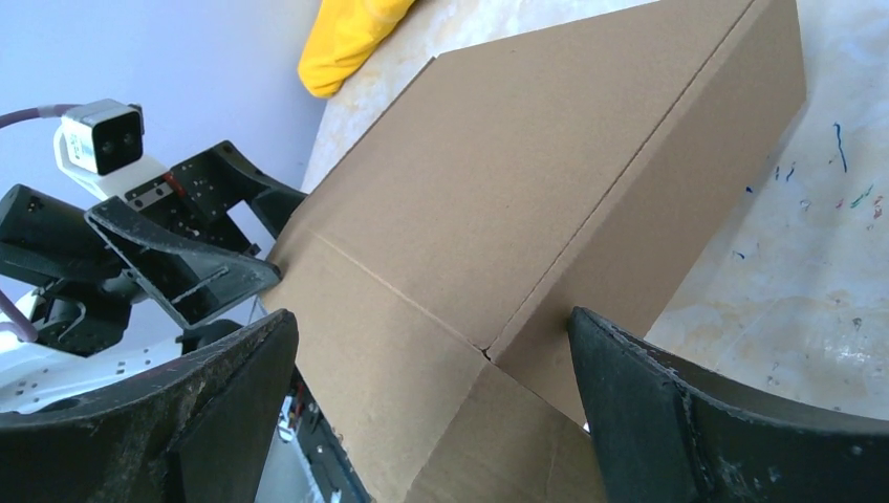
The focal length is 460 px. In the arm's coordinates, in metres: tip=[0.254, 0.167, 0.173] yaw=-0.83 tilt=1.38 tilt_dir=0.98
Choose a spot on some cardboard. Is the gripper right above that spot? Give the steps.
Cardboard: pixel (528, 198)
Spot straight below the gripper: (454, 321)
Error right in the image ≈ 0.020 m
Error up in the image ≈ 0.047 m
Image right, in the arm's axes = (cos(yaw), sin(yaw)) = (cos(-0.83), sin(-0.83)) = (0.675, -0.738)
Image up, in the arm's axes = (-sin(yaw), cos(yaw)) = (0.738, 0.675)
Move = error right × image right + error up × image up = 0.020 × (0.675, -0.738) + 0.047 × (0.738, 0.675) = (0.048, 0.017) m
New position = tip + move = (0.254, 0.167) + (0.048, 0.017) = (0.302, 0.184) m
Distance to move = √(0.048² + 0.017²) = 0.051 m
Lined up (within 0.02 m)? 0.051 ≥ 0.02, so no
